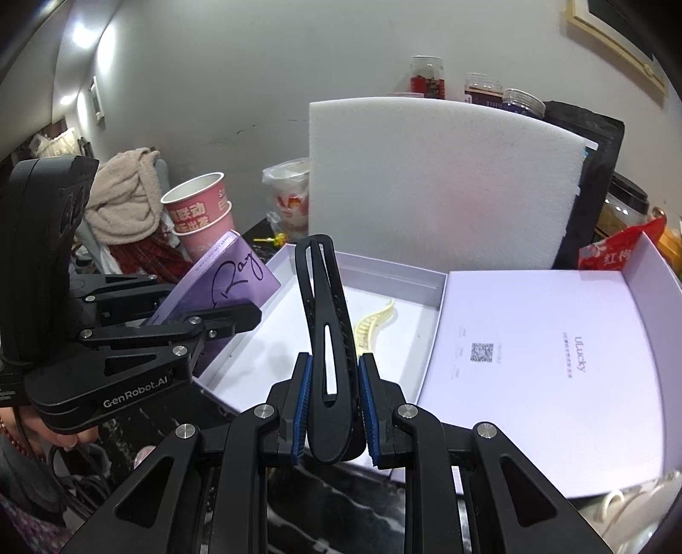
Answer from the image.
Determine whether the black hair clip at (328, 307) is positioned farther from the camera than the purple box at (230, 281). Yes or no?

No.

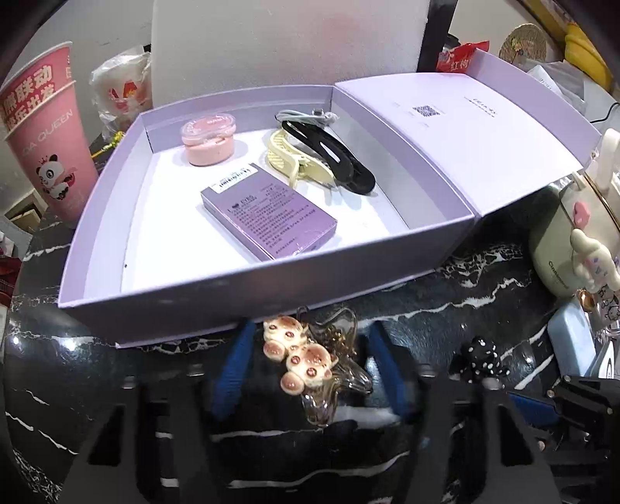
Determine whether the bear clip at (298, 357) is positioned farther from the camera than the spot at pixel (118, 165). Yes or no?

No.

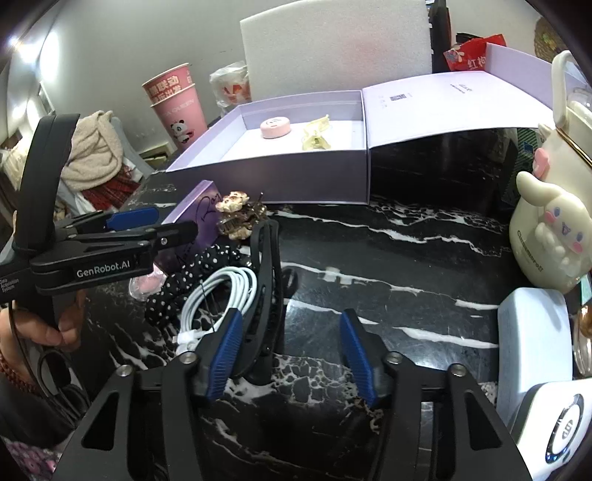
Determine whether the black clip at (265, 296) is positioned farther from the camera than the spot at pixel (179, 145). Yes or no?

No.

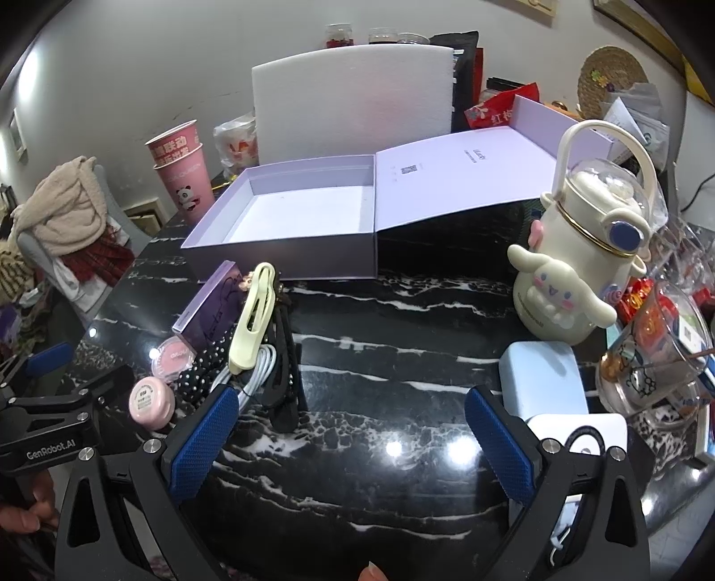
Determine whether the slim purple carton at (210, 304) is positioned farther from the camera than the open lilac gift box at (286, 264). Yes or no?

No.

